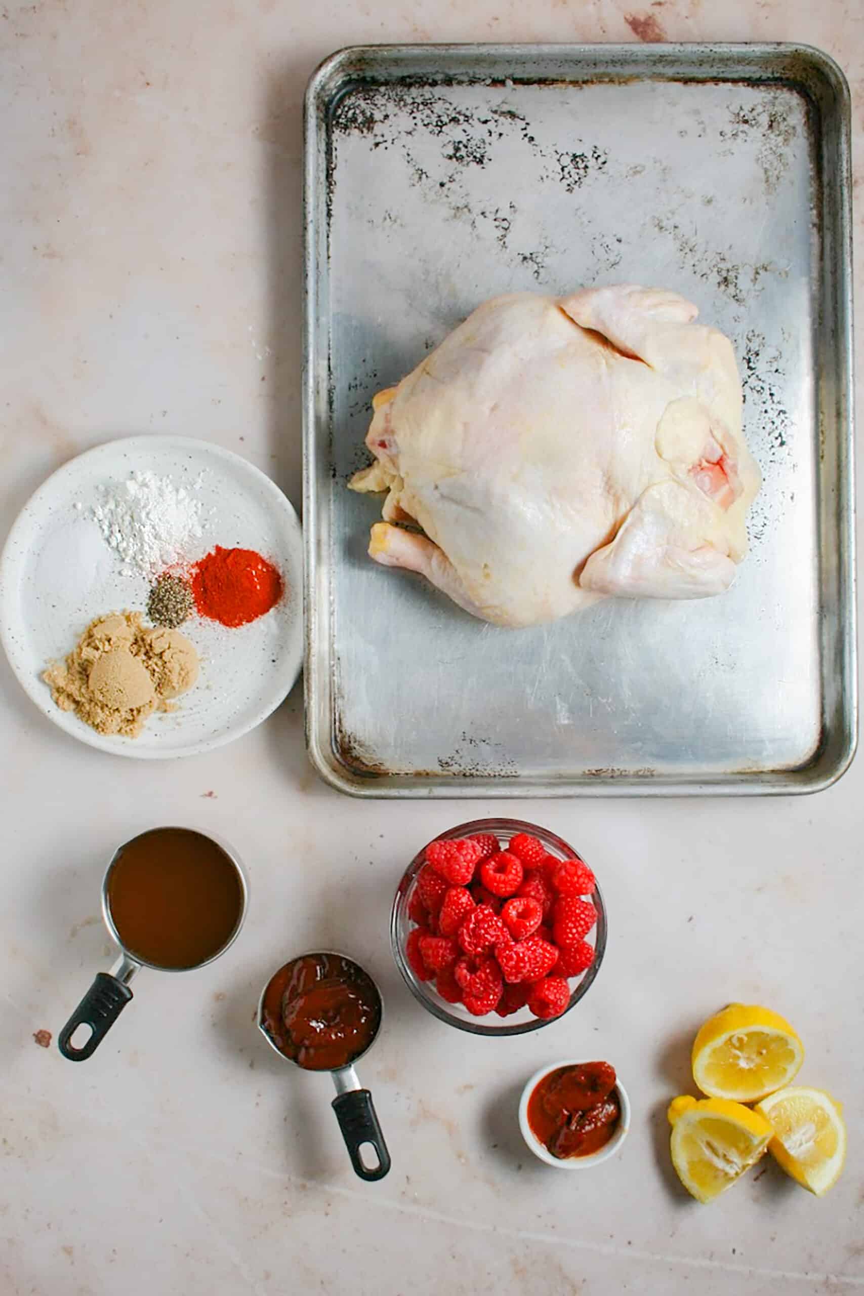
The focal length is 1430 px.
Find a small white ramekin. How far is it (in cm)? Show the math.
Pixel: (571, 1159)
Edges: (524, 1089), (614, 1153)
Apparent size = sqrt((614 - 524)^2 + (1153 - 1089)^2) = 110 px
Real size ≈ 6.9 cm
Distance from the camera = focal length * real size / apparent size = 1430 * 6.9 / 110 = 89.7 cm
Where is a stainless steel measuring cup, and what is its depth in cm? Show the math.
Pixel: (130, 963)
Edges: (63, 1054), (223, 841)
Apparent size = sqrt((223 - 63)^2 + (1054 - 841)^2) = 266 px
Real size ≈ 16.1 cm
Distance from the camera = focal length * real size / apparent size = 1430 * 16.1 / 266 = 86.6 cm
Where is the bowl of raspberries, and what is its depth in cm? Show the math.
Pixel: (499, 926)
Edges: (470, 824), (525, 1029)
Apparent size = sqrt((525 - 470)^2 + (1029 - 824)^2) = 212 px
Real size ≈ 11.9 cm
Distance from the camera = focal length * real size / apparent size = 1430 * 11.9 / 212 = 80.3 cm
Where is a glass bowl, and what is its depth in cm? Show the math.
Pixel: (457, 1008)
Edges: (470, 1032), (509, 819)
Apparent size = sqrt((509 - 470)^2 + (1032 - 819)^2) = 217 px
Real size ≈ 13.1 cm
Distance from the camera = focal length * real size / apparent size = 1430 * 13.1 / 217 = 86.3 cm
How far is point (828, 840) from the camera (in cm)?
92.1
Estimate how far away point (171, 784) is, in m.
0.920
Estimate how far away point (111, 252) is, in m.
0.915
